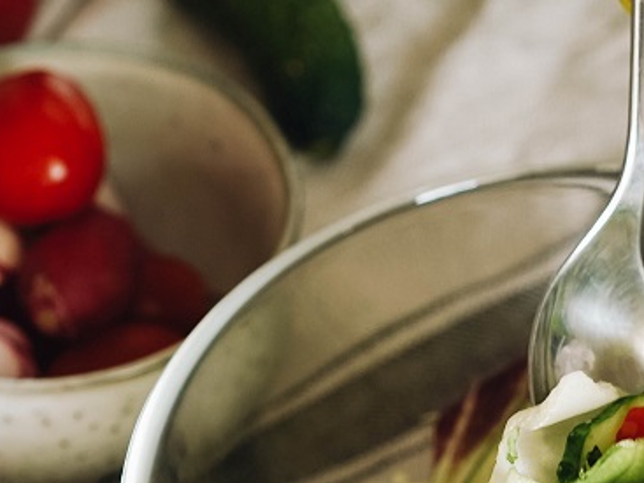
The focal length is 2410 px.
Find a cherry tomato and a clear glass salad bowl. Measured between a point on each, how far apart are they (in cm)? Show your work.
Cherry tomato: at (34, 148), depth ≈ 59.9 cm
Clear glass salad bowl: at (353, 462), depth ≈ 59.7 cm
Difference across the image ≈ 11.1 cm
Depth difference = 59.9 − 59.7 = 0.2 cm
Distance = √(difference across the image² + depth difference²) = √(11.1² + 0.2²) = 11.1 cm
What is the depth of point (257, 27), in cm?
68.6
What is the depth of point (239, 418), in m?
0.566
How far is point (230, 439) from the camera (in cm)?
56.5
